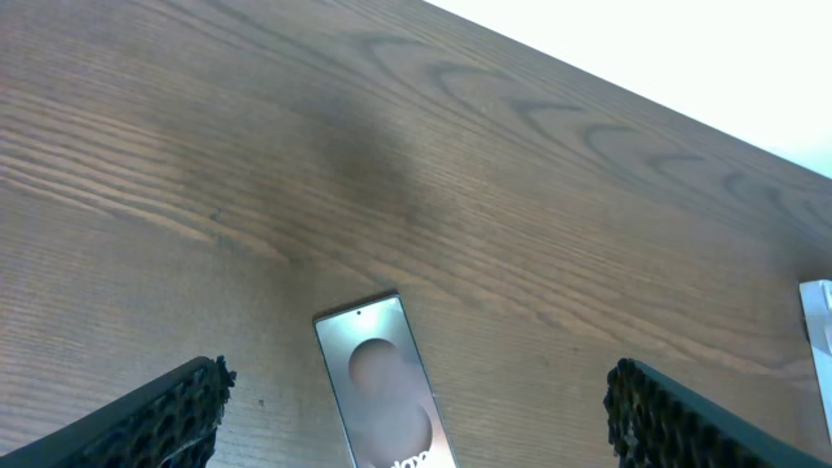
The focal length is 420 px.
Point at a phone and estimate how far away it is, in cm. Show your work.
Pixel: (394, 429)
Edges: (339, 405), (426, 380)
Apparent span = sqrt((426 - 339)^2 + (405 - 380)^2) = 91 px
Real span: about 7.3 cm
Distance from the camera = focal length * real span / apparent span = 420 * 7.3 / 91 = 33.7 cm
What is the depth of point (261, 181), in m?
0.368
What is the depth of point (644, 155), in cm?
54.8
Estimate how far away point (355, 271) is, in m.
0.370
